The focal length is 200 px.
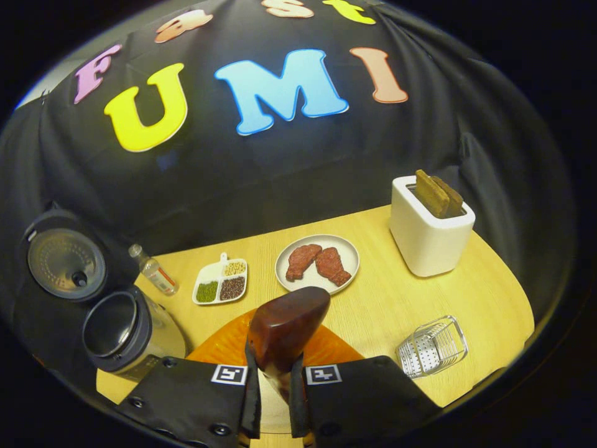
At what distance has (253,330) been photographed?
7.1cm

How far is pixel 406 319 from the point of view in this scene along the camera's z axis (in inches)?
11.75

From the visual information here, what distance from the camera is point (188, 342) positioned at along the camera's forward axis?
32.5 centimetres

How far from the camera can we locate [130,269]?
641mm

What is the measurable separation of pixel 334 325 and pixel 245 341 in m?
0.302

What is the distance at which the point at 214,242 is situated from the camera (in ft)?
2.262

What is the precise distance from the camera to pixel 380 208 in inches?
25.74

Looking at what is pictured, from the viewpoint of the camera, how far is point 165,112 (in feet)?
1.363

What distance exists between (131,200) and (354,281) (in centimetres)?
78.0

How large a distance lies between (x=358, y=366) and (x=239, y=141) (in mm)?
622

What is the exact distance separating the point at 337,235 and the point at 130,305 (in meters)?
0.567

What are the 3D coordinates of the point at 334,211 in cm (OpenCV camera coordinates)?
(13.3, -5.4, 72.8)

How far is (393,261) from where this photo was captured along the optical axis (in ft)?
1.447

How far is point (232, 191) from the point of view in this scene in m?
0.611

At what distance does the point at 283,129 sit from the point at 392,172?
1.510 ft

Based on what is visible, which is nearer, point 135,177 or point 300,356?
point 300,356

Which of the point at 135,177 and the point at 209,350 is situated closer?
the point at 209,350

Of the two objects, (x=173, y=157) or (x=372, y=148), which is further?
(x=372, y=148)

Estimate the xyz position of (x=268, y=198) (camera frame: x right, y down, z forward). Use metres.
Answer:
(-0.099, -0.098, 0.649)

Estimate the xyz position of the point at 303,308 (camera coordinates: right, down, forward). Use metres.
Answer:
(0.003, 0.038, 0.072)

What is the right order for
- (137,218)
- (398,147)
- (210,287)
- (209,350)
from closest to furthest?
1. (209,350)
2. (210,287)
3. (137,218)
4. (398,147)

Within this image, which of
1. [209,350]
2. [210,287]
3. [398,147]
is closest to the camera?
[209,350]

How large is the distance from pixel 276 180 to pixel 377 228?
1.168 ft
